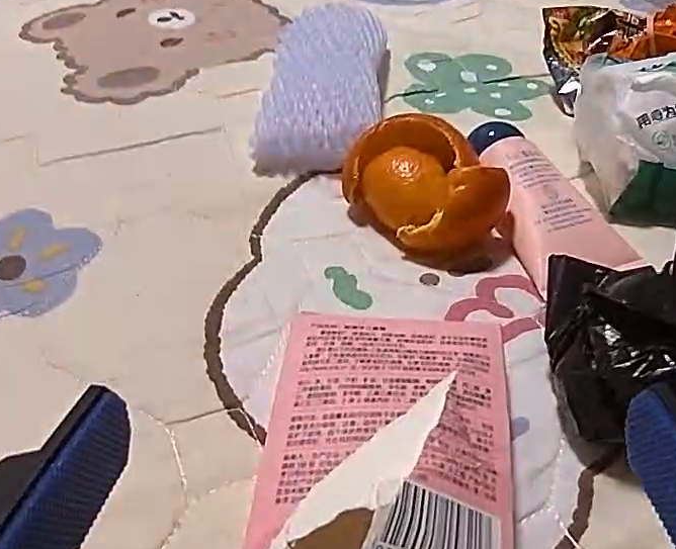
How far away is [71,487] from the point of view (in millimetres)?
90

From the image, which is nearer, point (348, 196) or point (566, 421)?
point (566, 421)

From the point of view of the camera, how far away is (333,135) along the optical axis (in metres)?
0.278

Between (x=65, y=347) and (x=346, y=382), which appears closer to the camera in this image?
(x=346, y=382)

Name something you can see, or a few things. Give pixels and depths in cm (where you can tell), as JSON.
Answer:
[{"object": "black plastic bag", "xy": [646, 336], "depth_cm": 14.9}, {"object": "torn pink box", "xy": [392, 466], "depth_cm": 13.7}, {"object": "orange peel", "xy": [423, 189], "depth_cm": 24.1}, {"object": "white foam net", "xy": [321, 87]}, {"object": "pink tube", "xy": [548, 202], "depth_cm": 24.7}]

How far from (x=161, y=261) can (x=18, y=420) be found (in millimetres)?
88

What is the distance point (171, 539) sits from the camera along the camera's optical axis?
15.6 cm

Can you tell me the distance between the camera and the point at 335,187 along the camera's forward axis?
282mm

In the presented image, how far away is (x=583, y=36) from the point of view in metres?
0.357

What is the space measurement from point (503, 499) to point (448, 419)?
0.025m

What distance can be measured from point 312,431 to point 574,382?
0.074 metres

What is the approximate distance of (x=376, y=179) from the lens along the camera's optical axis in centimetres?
25.5

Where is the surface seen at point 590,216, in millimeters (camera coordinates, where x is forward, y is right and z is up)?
(245, 106, 23)

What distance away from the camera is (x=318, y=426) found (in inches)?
6.33

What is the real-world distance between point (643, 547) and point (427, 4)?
437 millimetres

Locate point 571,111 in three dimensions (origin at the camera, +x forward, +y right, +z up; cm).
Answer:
(33.5, 13.6, 9.4)

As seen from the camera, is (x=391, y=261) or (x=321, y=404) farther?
(x=391, y=261)

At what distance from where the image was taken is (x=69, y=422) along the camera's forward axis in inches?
3.89
